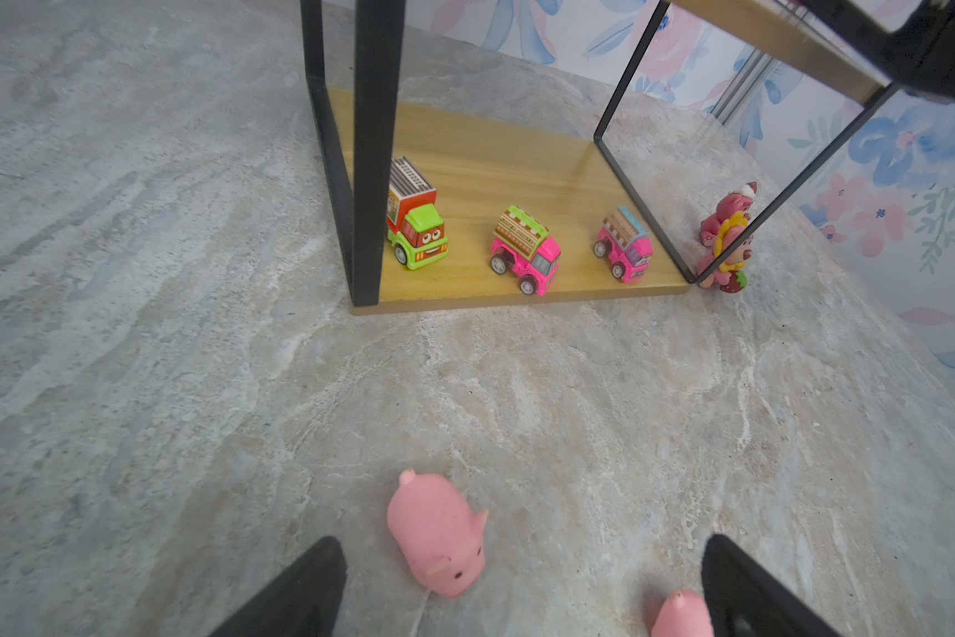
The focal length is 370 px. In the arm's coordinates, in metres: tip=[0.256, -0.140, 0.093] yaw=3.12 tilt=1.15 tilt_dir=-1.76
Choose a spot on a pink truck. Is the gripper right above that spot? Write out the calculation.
Pink truck: at (526, 248)
Where the gripper would land: (458, 587)
Offset right in the picture ~ 0.021 m
Offset up in the picture ~ 0.171 m
Picture right, in the arm's axes = (cos(yaw), sin(yaw)) = (cos(3.12), sin(3.12)) = (-1.000, 0.022)
Picture up, in the arm's axes = (-sin(yaw), cos(yaw)) = (-0.022, -1.000)
Move = offset right * picture right + offset up * picture up = 0.021 * (-1.000, 0.022) + 0.171 * (-0.022, -1.000) = (-0.025, -0.171) m
Target = tip + move = (0.256, -0.140) + (-0.025, -0.171) = (0.231, -0.311) m
Distance to move = sqrt((-0.025)**2 + (-0.171)**2) = 0.173 m
Lined up (within 0.02 m)? 0.173 >= 0.02, so no
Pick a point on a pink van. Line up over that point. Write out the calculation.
Pink van: at (625, 244)
Where the gripper would land: (458, 587)
Offset right in the picture ~ 0.104 m
Offset up in the picture ~ 0.212 m
Picture right, in the arm's axes = (cos(yaw), sin(yaw)) = (cos(3.12), sin(3.12)) = (-1.000, 0.022)
Picture up, in the arm's axes = (-sin(yaw), cos(yaw)) = (-0.022, -1.000)
Move = offset right * picture right + offset up * picture up = 0.104 * (-1.000, 0.022) + 0.212 * (-0.022, -1.000) = (-0.109, -0.210) m
Target = tip + move = (0.256, -0.140) + (-0.109, -0.210) = (0.147, -0.350) m
Distance to move = sqrt((-0.109)**2 + (-0.210)**2) = 0.237 m
Lined up to begin with (within 0.02 m)? 0.237 >= 0.02, so no
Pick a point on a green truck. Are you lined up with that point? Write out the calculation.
Green truck: at (416, 222)
Where the gripper would land: (458, 587)
Offset right in the picture ~ -0.046 m
Offset up in the picture ~ 0.160 m
Picture right, in the arm's axes = (cos(yaw), sin(yaw)) = (cos(3.12), sin(3.12)) = (-1.000, 0.022)
Picture up, in the arm's axes = (-sin(yaw), cos(yaw)) = (-0.022, -1.000)
Move = offset right * picture right + offset up * picture up = -0.046 * (-1.000, 0.022) + 0.160 * (-0.022, -1.000) = (0.042, -0.161) m
Target = tip + move = (0.256, -0.140) + (0.042, -0.161) = (0.298, -0.301) m
Distance to move = sqrt(0.042**2 + (-0.161)**2) = 0.166 m
Lined up (within 0.02 m)? 0.166 >= 0.02, so no
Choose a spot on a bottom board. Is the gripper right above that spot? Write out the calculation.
Bottom board: at (519, 167)
Where the gripper would land: (458, 587)
Offset right in the picture ~ 0.024 m
Offset up in the picture ~ 0.302 m
Picture right, in the arm's axes = (cos(yaw), sin(yaw)) = (cos(3.12), sin(3.12)) = (-1.000, 0.022)
Picture up, in the arm's axes = (-sin(yaw), cos(yaw)) = (-0.022, -1.000)
Move = offset right * picture right + offset up * picture up = 0.024 * (-1.000, 0.022) + 0.302 * (-0.022, -1.000) = (-0.031, -0.301) m
Target = tip + move = (0.256, -0.140) + (-0.031, -0.301) = (0.225, -0.441) m
Distance to move = sqrt((-0.031)**2 + (-0.301)**2) = 0.303 m
Lined up (within 0.02 m)? 0.303 >= 0.02, so no
